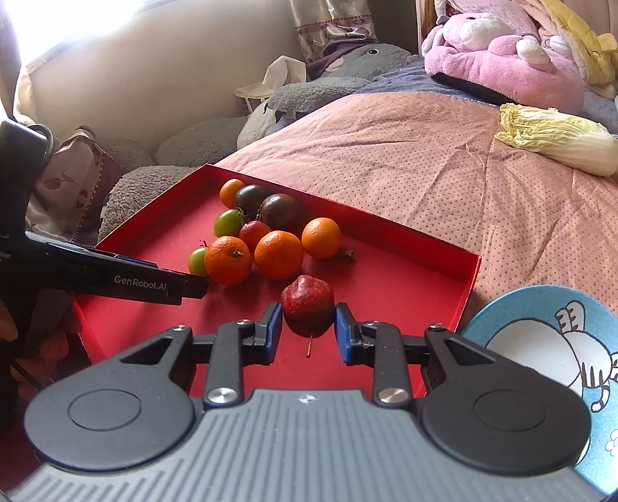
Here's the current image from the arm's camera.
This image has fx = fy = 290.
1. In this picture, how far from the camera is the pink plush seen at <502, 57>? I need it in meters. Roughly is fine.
I'd say 0.35 m.
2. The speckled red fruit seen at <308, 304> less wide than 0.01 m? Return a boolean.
False
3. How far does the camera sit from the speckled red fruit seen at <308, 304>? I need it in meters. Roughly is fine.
Estimated at 0.13 m.
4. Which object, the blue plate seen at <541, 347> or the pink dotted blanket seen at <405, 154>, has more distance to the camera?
The pink dotted blanket is the farther one.
